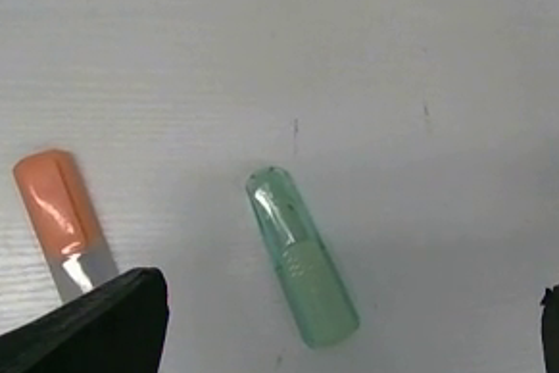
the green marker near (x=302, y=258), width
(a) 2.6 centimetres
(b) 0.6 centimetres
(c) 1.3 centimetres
(a) 2.6 centimetres
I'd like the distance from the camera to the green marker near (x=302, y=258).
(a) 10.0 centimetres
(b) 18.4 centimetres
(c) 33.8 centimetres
(c) 33.8 centimetres
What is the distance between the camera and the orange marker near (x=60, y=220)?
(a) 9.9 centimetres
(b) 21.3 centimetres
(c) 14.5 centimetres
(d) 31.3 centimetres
(d) 31.3 centimetres
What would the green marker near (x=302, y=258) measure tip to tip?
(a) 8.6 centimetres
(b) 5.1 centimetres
(a) 8.6 centimetres
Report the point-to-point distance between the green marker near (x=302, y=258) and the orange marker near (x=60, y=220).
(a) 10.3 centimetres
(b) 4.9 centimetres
(a) 10.3 centimetres
